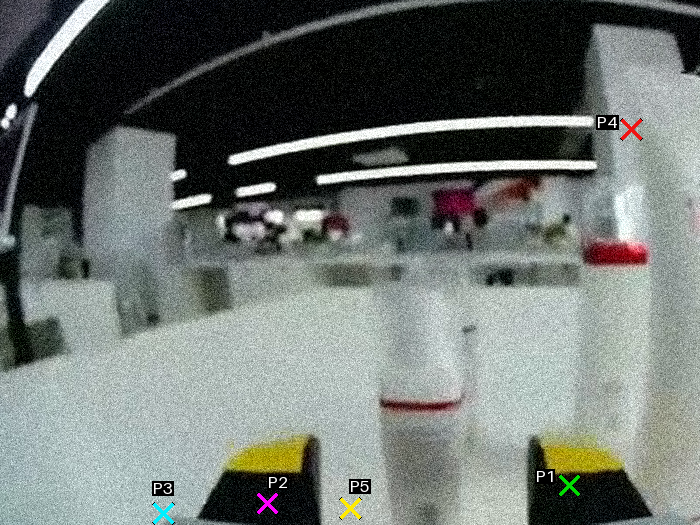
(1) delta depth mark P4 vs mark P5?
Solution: 171.7 cm
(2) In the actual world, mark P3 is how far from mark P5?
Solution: 10.7 cm
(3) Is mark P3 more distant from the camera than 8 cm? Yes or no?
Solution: yes
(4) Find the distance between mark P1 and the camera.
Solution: 6.4 cm
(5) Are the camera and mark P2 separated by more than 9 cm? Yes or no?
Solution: no
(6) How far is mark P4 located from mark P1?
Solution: 275.5 cm
